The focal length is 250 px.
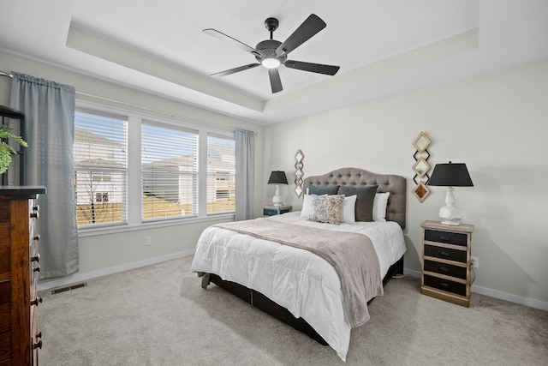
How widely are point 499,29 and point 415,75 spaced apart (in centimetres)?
86

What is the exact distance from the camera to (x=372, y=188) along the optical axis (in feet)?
11.1

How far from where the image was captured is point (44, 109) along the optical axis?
8.81 ft

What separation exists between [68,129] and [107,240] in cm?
143

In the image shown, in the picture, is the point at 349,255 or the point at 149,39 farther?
the point at 149,39

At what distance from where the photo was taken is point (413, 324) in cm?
215

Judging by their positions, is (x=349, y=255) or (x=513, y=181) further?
(x=513, y=181)

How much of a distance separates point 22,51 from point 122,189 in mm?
1740

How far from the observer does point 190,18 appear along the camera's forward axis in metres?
2.26

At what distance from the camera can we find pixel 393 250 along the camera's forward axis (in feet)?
9.22

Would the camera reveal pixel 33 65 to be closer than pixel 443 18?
No

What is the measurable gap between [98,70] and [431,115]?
4115mm

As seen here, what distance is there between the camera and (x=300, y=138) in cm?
468

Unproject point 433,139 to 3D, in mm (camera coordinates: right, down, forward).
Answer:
(2049, -560, 3160)

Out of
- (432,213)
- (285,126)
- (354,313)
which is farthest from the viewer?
(285,126)

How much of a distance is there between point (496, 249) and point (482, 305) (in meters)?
0.65

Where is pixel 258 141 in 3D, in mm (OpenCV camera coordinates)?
(-336, -890, 5227)

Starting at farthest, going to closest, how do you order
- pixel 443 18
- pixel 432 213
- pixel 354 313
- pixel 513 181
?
pixel 432 213 → pixel 513 181 → pixel 443 18 → pixel 354 313

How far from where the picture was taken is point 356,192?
3.42 metres

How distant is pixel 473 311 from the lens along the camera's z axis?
2385 mm

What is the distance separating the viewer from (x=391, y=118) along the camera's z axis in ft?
11.5

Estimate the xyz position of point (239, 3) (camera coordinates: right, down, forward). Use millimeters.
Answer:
(-290, -1501, 2057)

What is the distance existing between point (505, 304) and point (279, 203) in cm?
332
